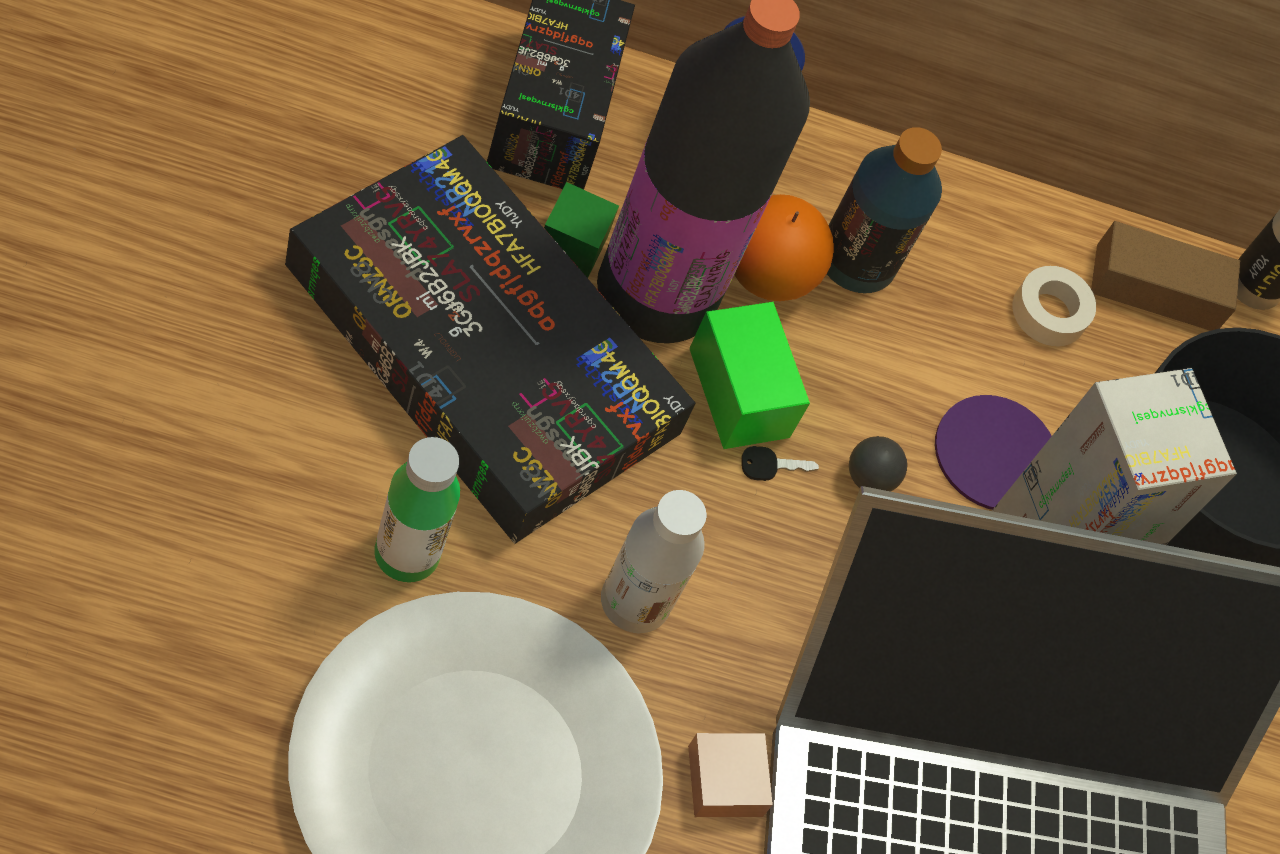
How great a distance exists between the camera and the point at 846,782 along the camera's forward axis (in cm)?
137.4

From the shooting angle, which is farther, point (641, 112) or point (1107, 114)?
point (1107, 114)

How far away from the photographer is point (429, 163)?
58.60 inches

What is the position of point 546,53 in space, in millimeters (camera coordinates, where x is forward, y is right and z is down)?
(1529, -66, -263)

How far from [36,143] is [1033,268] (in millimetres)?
721

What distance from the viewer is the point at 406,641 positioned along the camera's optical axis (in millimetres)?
1357

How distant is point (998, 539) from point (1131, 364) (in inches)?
13.63

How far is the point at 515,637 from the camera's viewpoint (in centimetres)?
137.4

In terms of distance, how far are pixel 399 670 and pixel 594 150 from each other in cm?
39.8

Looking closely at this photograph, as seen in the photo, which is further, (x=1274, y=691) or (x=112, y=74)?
(x=112, y=74)

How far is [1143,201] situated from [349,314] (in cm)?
87.4

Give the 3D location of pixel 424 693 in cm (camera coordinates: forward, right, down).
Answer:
(135.1, -13.4, 16.6)

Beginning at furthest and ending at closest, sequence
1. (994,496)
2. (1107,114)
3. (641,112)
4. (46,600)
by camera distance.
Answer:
(1107,114), (641,112), (994,496), (46,600)

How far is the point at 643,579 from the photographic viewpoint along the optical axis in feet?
4.397

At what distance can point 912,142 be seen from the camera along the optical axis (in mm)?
1465

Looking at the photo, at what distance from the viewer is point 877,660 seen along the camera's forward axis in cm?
135.3

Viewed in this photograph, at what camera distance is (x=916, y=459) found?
1.515 metres
